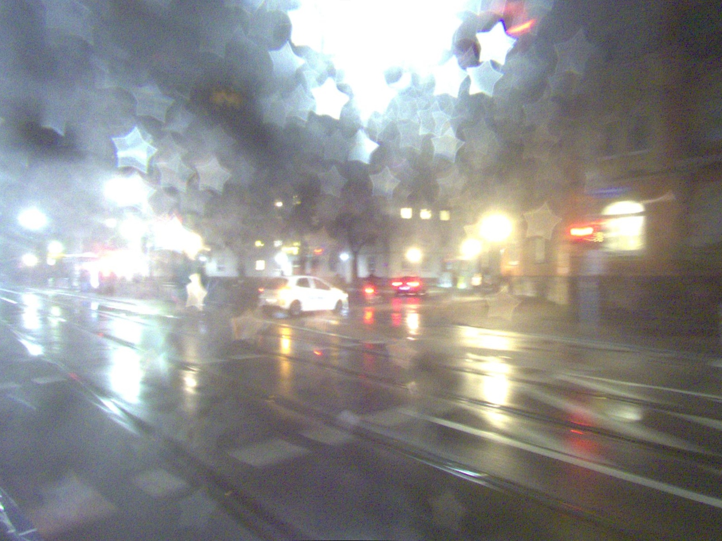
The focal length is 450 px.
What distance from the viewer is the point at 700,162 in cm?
1614

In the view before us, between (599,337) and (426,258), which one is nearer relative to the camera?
(599,337)

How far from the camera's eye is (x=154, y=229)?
5926cm

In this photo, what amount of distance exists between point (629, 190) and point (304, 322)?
9.45m

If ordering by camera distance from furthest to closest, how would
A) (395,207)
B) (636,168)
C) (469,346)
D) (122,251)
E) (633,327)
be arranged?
(122,251)
(395,207)
(636,168)
(633,327)
(469,346)

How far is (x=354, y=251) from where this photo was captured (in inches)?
2064

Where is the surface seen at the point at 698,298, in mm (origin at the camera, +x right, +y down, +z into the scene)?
(10543, 843, 14379)

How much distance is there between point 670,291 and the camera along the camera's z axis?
46.5ft

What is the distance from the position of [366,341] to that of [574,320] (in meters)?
7.95

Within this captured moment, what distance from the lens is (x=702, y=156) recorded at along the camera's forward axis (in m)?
15.3

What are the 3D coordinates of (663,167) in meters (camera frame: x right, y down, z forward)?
(11.64, -3.87, 17.68)

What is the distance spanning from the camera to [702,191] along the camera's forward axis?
1697cm

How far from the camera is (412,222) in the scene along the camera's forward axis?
5464 centimetres

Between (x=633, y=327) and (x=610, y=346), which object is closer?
(x=610, y=346)

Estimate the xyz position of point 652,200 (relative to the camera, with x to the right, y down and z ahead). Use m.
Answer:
(11.36, -2.65, 17.93)

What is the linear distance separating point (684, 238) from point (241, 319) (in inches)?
599

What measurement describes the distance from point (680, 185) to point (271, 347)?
1621 centimetres

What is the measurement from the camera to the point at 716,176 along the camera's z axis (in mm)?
16668

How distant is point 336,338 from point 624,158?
15422 mm

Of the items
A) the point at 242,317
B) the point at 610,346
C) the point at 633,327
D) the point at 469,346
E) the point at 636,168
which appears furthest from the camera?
the point at 636,168

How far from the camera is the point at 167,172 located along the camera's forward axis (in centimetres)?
7236

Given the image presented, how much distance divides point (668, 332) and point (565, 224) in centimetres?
995
